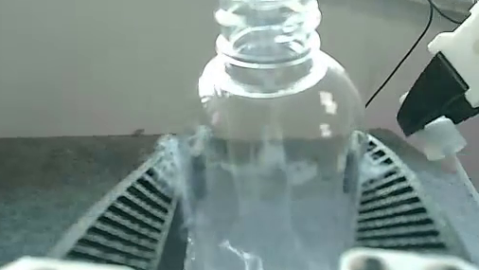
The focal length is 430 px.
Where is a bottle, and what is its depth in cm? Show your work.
Location: (272, 186)
Edges: (196, 133), (362, 152)
Span in the image = √((362 − 196)² + (152 − 133)²) = 167 px
Real span ≈ 4.1 cm
Distance = focal length × real span ÷ span in the image = 430 × 4.1 ÷ 167 = 10.6 cm
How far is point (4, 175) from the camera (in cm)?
40.0
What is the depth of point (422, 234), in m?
0.09
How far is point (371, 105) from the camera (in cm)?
70.7
